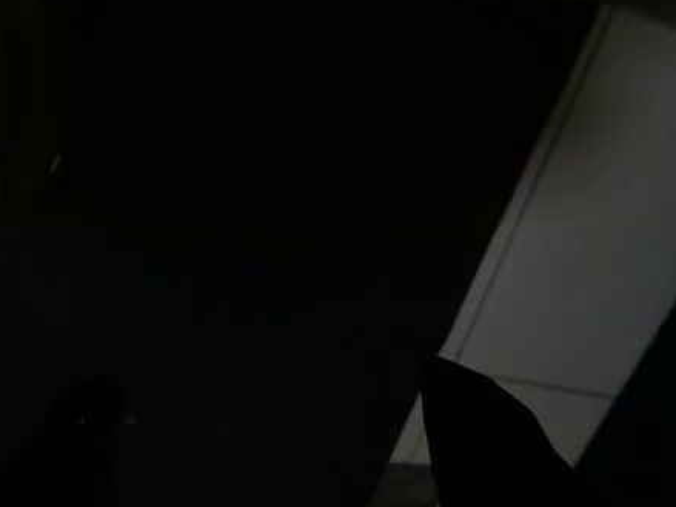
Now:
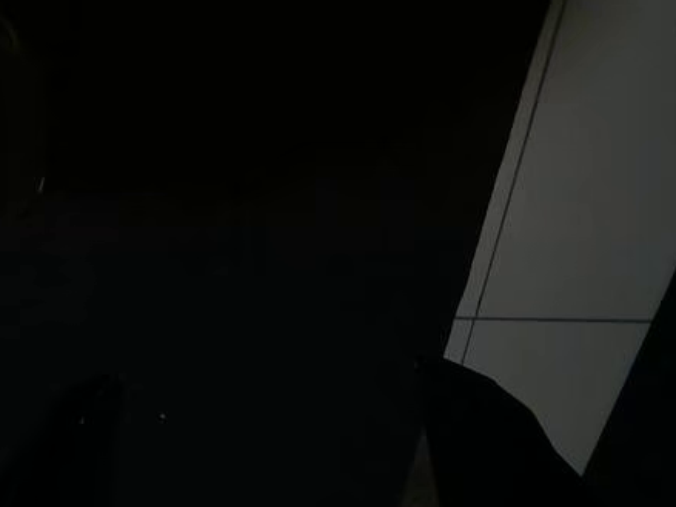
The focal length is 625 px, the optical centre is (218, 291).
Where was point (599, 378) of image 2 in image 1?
[559, 446]
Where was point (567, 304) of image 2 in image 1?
[539, 370]
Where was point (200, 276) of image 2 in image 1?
[195, 286]
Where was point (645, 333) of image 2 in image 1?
[608, 408]
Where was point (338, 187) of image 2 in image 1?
[342, 221]
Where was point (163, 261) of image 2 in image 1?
[162, 265]
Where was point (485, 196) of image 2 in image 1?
[479, 253]
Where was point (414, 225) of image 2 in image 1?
[409, 270]
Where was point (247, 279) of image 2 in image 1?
[240, 296]
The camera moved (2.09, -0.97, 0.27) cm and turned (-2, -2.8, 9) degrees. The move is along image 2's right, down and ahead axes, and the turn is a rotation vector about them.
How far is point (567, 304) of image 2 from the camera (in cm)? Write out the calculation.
Match in image 1: (539, 370)
Lens distortion: small
With the camera's turn undone = (539, 370) rotated by (2, 2.8, -9) degrees = (585, 295)
Parallax in x = 585 - 567 = 18 px
Pixels from centre = 585 - 218 = 367 px
Depth = (focal length * move right - pixels from centre * move ahead) / parallax = (625 * 2.09 - 367 * 0.27) / 18 = (1306.25 - 99.09) / 18 = 1207.16 / 18 = 67.1 cm
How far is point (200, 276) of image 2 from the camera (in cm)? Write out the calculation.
Match in image 1: (195, 286)
Lens distortion: small
With the camera's turn undone = (195, 286) rotated by (2, 2.8, -9) degrees = (223, 266)
Parallax in x = 223 - 200 = 23 px
Pixels from centre = 223 - 218 = 5 px
Depth = (focal length * move right - pixels from centre * move ahead) / parallax = (625 * 2.09 - 5 * 0.27) / 23 = (1306.25 - 1.35) / 23 = 1304.9 / 23 = 56.7 cm
